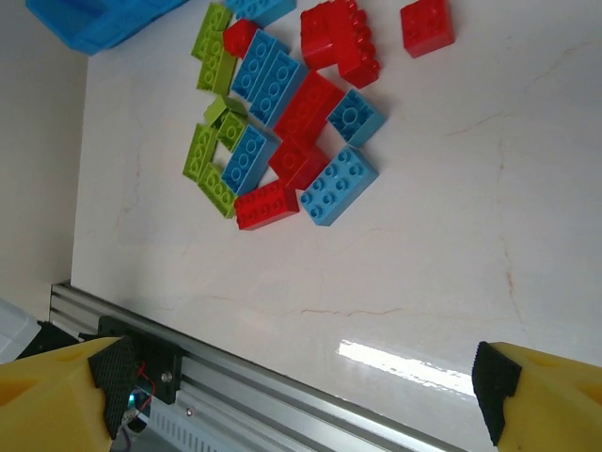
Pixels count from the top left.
required lateral move for the light-blue lego at x=348, y=174:
right
forward distance from the fingertips along the gripper's pointing direction to the blue brick at x=356, y=120:
9 in
gripper tip distance to the red lego at x=427, y=27:
10 in
tool tip to the light-blue lego at x=348, y=174 along axis:
8 in
the blue brick at x=356, y=120 L/R of the fingertips:
right
